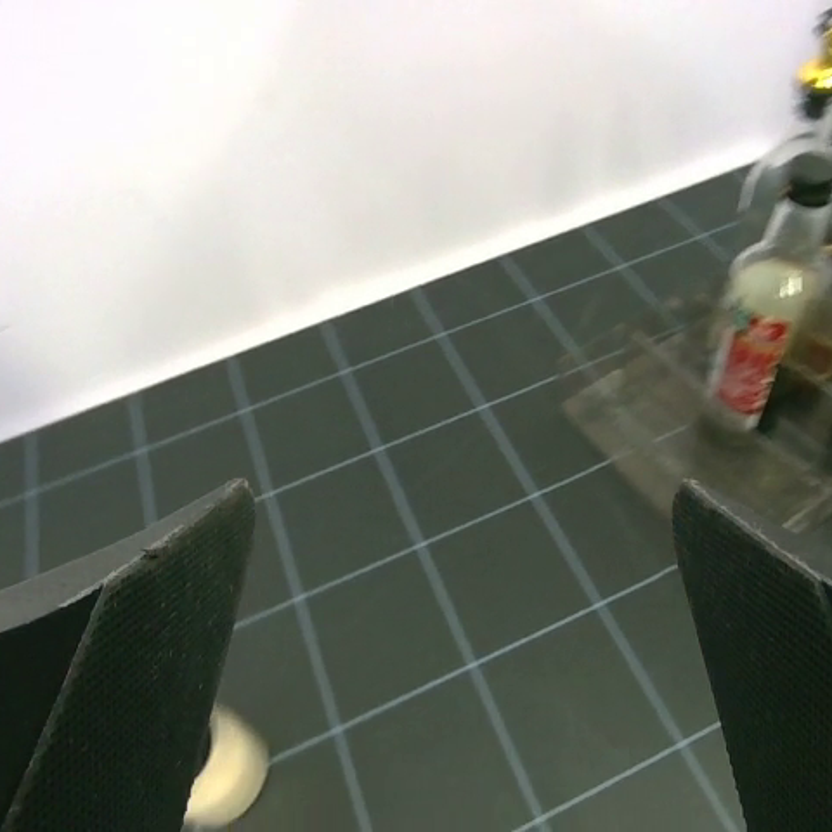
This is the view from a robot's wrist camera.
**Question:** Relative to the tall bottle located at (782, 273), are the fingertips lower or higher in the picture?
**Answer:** In the picture, the fingertips appear lower than the tall bottle located at (782, 273).

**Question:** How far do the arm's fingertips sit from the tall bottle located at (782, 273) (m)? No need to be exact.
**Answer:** 0.39 m from the fingertips.

